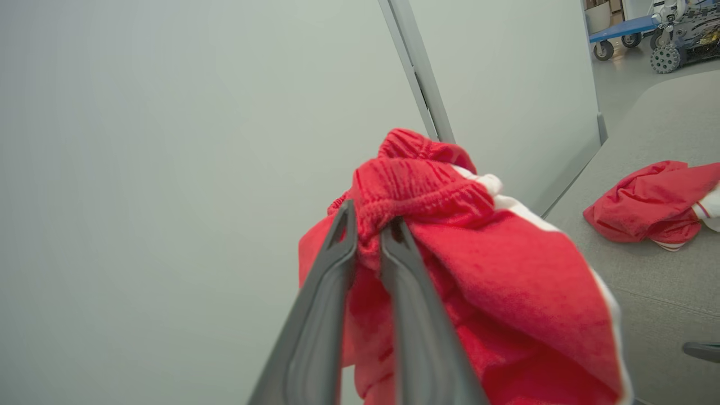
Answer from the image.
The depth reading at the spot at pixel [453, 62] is 70 cm.
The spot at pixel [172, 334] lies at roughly 41 cm from the camera.
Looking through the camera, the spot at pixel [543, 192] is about 98 cm away.
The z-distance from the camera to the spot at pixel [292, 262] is 50 cm.
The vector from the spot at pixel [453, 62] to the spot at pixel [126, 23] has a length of 66 cm.
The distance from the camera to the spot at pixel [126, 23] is 33 cm.
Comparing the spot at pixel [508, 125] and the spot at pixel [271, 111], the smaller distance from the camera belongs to the spot at pixel [271, 111].
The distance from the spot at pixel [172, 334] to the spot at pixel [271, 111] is 38 cm.
